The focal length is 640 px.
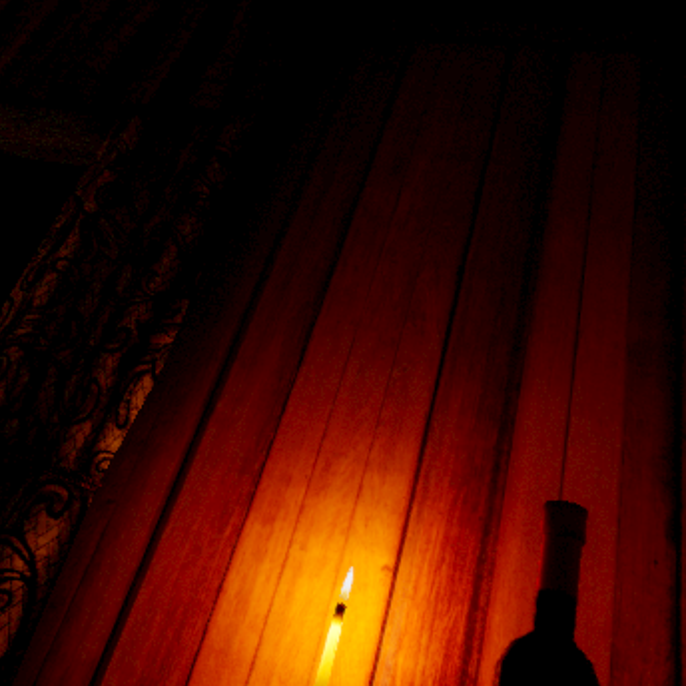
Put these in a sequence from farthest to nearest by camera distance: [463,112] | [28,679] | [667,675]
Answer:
[463,112], [28,679], [667,675]

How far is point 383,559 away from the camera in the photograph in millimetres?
1167

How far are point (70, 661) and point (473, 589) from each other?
0.72 m

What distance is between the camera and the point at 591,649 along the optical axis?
106 cm

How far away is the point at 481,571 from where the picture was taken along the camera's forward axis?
3.74ft

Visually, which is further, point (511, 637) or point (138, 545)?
point (138, 545)

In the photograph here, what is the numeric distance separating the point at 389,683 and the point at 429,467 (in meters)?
0.37

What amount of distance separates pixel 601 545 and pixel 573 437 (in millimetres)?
201

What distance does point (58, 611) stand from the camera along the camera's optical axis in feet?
3.87

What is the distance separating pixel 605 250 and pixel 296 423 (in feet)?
2.64

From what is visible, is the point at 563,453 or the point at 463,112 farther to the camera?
the point at 463,112

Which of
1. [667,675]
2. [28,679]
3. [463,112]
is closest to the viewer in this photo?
[667,675]

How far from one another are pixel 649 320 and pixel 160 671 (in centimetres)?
116

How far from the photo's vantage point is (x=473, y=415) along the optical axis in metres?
1.29

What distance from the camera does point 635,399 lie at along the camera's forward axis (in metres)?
1.27

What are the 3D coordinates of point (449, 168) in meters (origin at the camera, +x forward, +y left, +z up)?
(1.65, -0.28, 0.46)

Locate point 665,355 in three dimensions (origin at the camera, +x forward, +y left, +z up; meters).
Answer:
(1.31, -0.65, -0.02)

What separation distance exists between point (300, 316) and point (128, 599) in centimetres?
67

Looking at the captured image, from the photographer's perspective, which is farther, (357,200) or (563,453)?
(357,200)

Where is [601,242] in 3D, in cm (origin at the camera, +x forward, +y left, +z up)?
(148, -59, 23)

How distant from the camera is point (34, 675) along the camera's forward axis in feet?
3.70

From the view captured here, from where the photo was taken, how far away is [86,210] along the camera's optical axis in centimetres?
145

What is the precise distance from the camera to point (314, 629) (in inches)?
44.1
